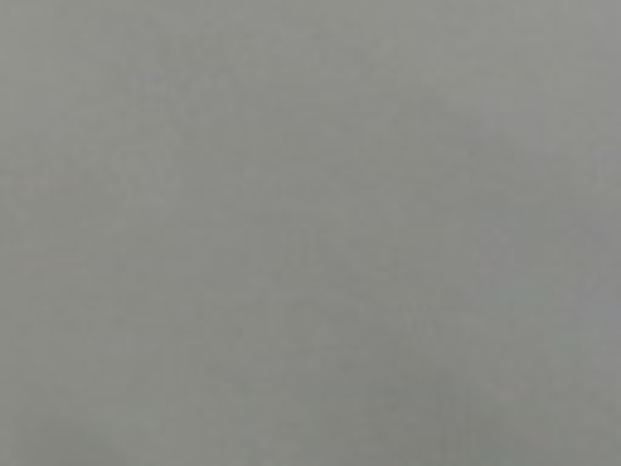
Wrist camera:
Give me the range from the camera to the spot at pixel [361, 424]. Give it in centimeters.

It's 19.6 cm away.

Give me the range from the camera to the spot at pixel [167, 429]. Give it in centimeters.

Maybe 19.0 cm.

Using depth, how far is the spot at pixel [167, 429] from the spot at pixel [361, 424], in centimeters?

Approximately 3.5 cm.

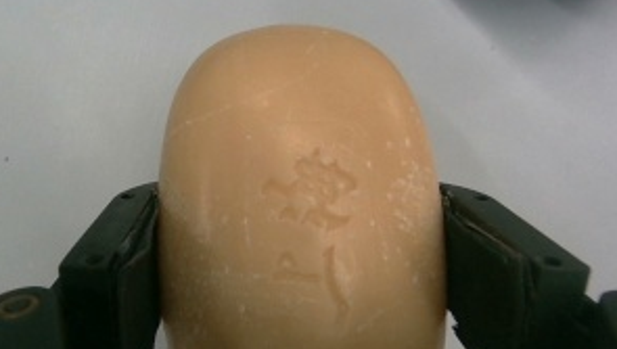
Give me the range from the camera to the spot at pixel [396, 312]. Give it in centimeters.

It's 7.7 cm away.

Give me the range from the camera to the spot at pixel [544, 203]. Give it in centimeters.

Maybe 17.3 cm.

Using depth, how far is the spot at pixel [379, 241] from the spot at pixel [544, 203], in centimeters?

Approximately 12.0 cm.

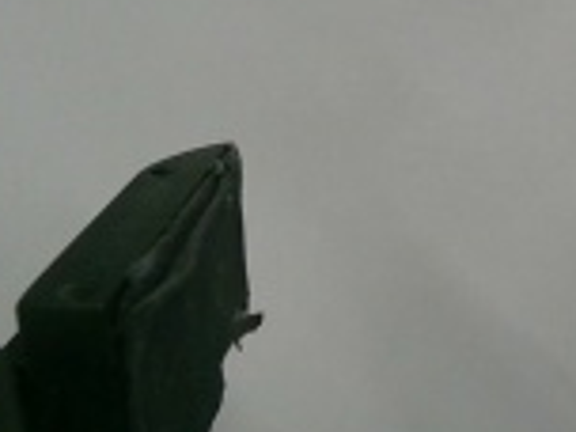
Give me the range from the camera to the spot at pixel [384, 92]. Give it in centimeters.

It's 19.5 cm away.

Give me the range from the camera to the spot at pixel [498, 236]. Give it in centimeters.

Maybe 17.8 cm.

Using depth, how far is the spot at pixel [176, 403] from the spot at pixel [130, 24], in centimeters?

Approximately 15.3 cm.

